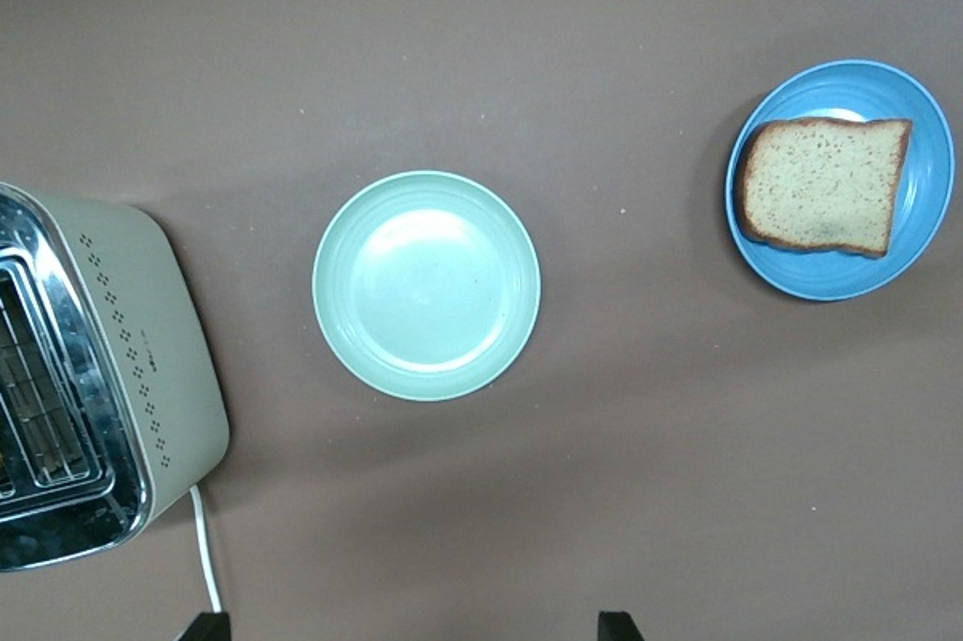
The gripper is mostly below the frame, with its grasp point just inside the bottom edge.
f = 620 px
- alignment offset from the tool axis to the toaster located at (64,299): 23.3 centimetres to the left; 9.9 centimetres up
- the toaster along-axis offset from the gripper tips: 22.6 centimetres
